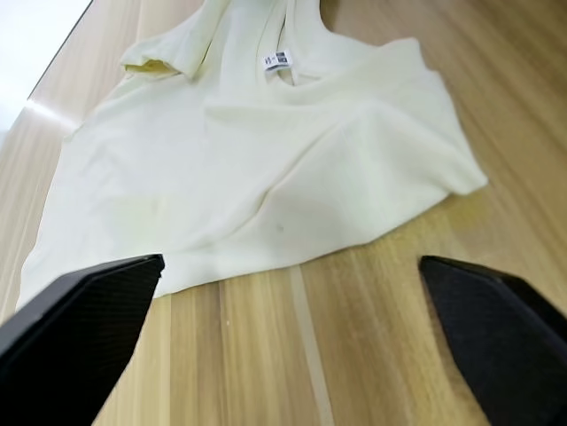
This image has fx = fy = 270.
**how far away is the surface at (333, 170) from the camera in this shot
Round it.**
0.11 metres.

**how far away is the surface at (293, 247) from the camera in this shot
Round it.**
0.13 metres.

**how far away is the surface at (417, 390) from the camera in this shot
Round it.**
0.09 metres.

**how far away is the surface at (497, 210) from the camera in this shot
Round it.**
0.09 metres.

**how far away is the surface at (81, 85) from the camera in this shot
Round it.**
0.40 metres.

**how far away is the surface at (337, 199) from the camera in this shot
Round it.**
0.11 metres.

